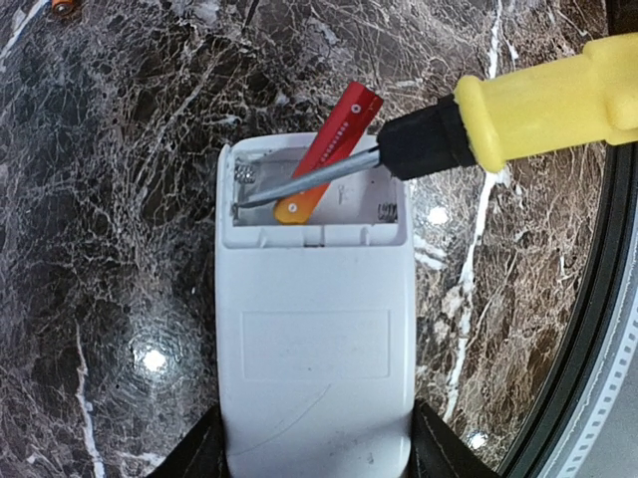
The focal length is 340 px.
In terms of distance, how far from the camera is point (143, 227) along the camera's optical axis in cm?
11.5

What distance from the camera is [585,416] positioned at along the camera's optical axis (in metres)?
0.174

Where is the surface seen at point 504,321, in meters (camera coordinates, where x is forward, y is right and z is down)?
(0.151, 0.098, 0.041)

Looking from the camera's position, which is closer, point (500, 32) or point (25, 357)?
point (25, 357)

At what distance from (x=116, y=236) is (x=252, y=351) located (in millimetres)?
72

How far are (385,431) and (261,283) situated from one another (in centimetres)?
5.1

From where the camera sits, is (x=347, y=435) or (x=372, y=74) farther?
(x=372, y=74)

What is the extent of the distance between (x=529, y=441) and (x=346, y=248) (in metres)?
0.203

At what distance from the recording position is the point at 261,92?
4.76 inches

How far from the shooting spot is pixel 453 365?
0.145 meters

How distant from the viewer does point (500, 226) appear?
14.7 centimetres

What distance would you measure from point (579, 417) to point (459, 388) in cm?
13.8

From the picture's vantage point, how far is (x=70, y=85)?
4.11 inches

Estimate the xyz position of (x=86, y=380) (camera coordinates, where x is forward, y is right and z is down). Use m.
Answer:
(0.112, -0.092, 0.058)

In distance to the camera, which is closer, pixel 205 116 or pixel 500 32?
pixel 205 116

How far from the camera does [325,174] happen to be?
8.0cm

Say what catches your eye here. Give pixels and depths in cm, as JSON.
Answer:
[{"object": "slim red battery", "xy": [337, 129], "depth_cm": 8.1}, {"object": "yellow screwdriver", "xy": [538, 95], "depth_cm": 4.3}, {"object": "smooth white remote", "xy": [314, 349], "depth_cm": 8.1}]

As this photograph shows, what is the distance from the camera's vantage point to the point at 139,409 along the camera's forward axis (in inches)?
4.60
